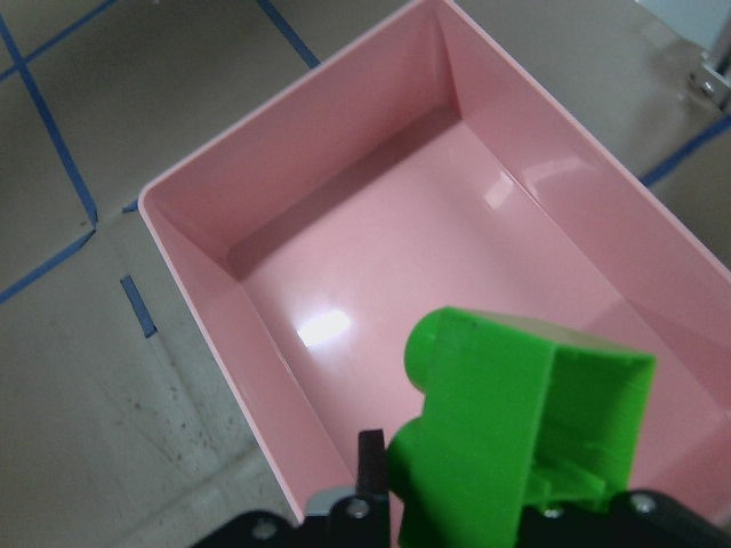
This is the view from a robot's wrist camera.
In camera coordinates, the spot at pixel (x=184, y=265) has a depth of 33.6 centimetres.
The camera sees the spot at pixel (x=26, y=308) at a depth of 45.8 centimetres.
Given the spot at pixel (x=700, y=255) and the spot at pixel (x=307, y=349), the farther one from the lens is the spot at pixel (x=307, y=349).
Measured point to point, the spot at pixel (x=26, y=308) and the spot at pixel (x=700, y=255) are 50.2 centimetres apart.
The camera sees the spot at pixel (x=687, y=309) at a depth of 30.2 centimetres.
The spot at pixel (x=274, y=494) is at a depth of 36.8 centimetres.
